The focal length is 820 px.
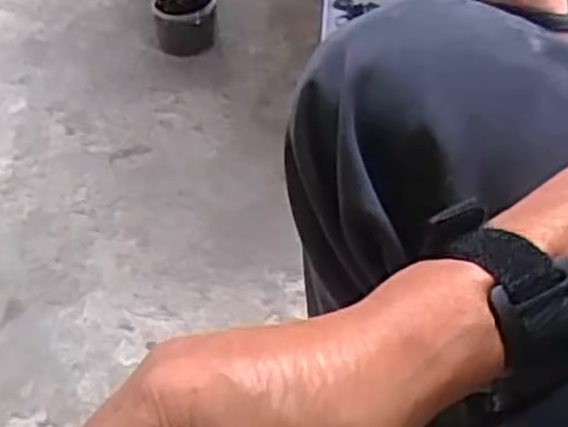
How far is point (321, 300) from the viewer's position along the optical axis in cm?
43.0

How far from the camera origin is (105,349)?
801mm

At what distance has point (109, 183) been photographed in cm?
93.2

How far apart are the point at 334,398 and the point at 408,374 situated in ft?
0.085

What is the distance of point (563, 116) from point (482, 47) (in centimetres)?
4.6

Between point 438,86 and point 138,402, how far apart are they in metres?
0.184

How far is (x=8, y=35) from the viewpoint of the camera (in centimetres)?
110.8

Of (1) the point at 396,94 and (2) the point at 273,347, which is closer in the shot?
(2) the point at 273,347

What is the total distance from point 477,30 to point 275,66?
0.706m

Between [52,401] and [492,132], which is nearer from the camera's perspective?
[492,132]

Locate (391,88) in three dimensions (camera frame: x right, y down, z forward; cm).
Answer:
(4.6, -5.3, 34.9)

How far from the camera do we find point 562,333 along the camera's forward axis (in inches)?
10.76

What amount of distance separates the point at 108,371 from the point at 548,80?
0.553 metres

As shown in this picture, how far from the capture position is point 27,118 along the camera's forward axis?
100.5cm

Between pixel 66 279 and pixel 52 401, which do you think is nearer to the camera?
pixel 52 401

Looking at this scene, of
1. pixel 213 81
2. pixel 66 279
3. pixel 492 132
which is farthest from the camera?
pixel 213 81

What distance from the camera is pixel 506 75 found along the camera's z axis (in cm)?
36.0

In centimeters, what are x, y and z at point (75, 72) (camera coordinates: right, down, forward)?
(-26.8, -18.1, 105.3)

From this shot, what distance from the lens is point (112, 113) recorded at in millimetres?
1005

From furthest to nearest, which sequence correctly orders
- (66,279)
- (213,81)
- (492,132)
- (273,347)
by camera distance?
(213,81), (66,279), (492,132), (273,347)

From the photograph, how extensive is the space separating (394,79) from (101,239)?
1.951 feet

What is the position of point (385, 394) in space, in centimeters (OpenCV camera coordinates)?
(3.2, 5.7, 25.8)

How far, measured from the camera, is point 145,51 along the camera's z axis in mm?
1088
